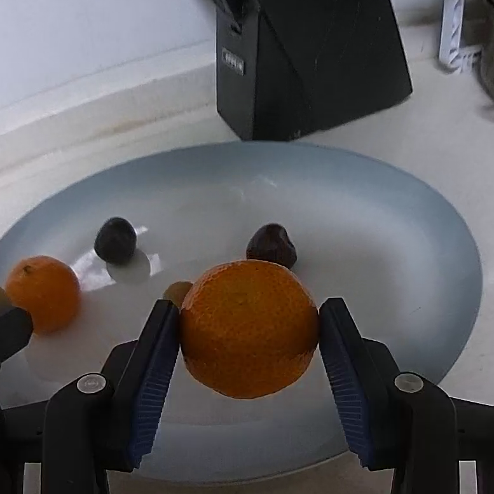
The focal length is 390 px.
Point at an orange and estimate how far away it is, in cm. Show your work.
Location: (250, 323)
Edge pixels: (180, 329), (318, 329)
Apparent span = 318 - 180 = 138 px
Physical span ≈ 4.1 cm
Distance from the camera = focal length × physical span / apparent span = 390 × 4.1 / 138 = 11.6 cm
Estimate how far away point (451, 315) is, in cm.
17.1
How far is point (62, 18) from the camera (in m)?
0.299
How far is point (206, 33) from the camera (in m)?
0.353
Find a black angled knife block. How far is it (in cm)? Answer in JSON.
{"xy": [311, 56], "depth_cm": 27.6}
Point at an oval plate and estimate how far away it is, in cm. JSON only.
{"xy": [377, 240], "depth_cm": 23.0}
